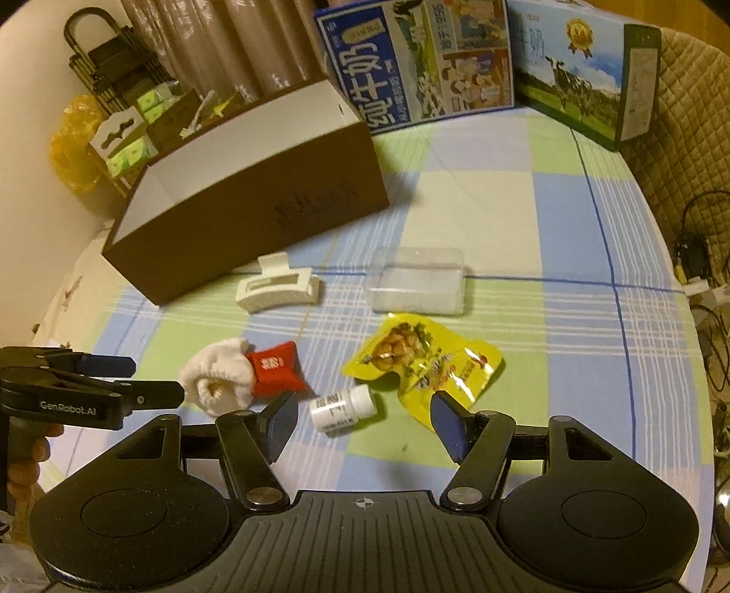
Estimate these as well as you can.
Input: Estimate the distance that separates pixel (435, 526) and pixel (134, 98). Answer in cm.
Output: Straight line: 213.6 centimeters.
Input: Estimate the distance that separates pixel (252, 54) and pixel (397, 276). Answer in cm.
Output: Straight line: 167.3 centimeters.
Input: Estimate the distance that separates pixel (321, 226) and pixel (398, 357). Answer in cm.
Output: Straight line: 19.9 centimeters.
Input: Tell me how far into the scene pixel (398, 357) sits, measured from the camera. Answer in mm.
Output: Approximately 259 millimeters.
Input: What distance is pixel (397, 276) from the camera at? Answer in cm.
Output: I'd estimate 32.6 centimeters.
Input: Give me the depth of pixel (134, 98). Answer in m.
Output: Approximately 1.259 meters.
